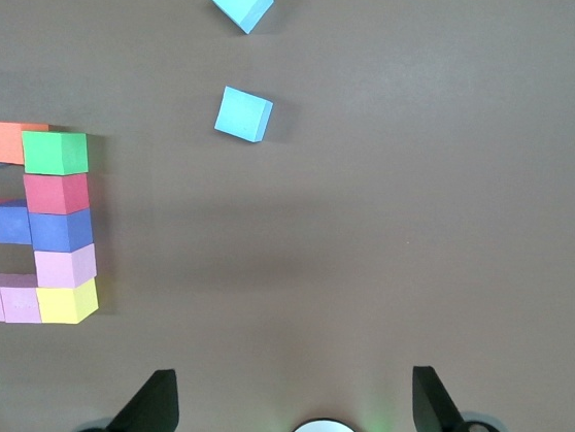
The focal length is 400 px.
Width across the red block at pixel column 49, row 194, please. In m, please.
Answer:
0.058 metres
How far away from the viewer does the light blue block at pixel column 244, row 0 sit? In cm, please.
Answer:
52.2 centimetres
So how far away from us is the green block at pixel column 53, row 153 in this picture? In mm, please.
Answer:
581 millimetres
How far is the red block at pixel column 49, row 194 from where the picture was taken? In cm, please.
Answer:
59.7 centimetres
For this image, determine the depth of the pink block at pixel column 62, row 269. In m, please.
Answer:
0.624 metres
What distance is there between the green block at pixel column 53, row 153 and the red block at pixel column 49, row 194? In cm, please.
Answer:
6.3 centimetres
